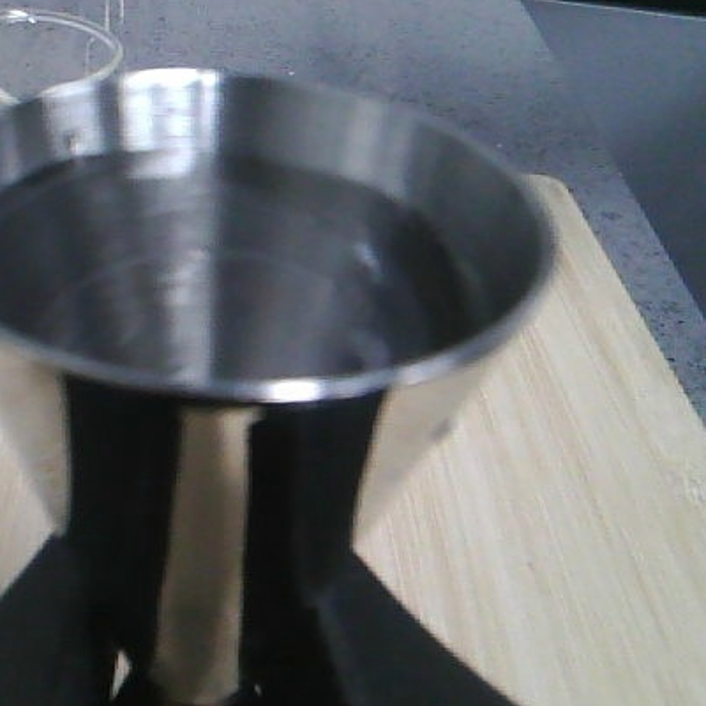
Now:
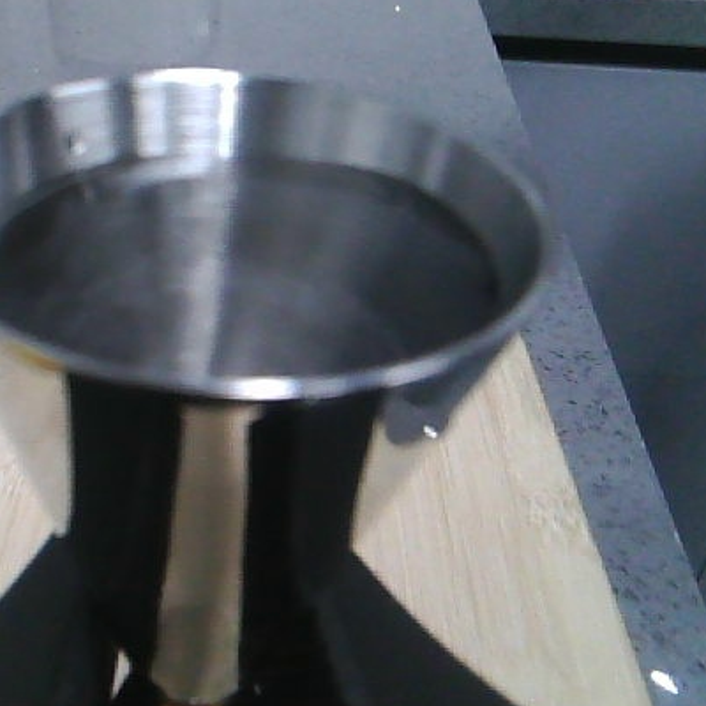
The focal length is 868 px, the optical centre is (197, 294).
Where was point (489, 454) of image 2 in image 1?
[622, 421]
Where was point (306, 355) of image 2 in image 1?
moved
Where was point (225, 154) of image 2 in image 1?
moved
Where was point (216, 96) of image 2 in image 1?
moved
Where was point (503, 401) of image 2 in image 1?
[623, 359]
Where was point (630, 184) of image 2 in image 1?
[605, 128]
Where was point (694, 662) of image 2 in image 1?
out of view
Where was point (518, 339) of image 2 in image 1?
[620, 288]
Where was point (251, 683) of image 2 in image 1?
on the gripper
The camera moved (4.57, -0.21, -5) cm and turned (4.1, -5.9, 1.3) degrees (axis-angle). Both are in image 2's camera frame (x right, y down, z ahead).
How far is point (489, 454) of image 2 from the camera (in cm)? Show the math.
Match in image 1: (622, 421)
Lens distortion: small
With the camera's turn undone = (622, 421) rotated by (-4.1, 5.9, -1.3) degrees = (750, 483)
Shift in x = 750 − 489 = 261 px
Pixels from centre = 750 − 197 = 553 px
Depth = (focal length × move right − pixels from centre × move ahead) ÷ shift = (868 × 4.57 − 553 × (-5)) ÷ 261 = (3966.76 − (-2765)) ÷ 261 = 6731.76 ÷ 261 = 25.8 cm
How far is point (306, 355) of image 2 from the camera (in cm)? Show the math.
Match in image 1: it moved, so can't triangulate
Estimated depth ≈ 9.9 cm
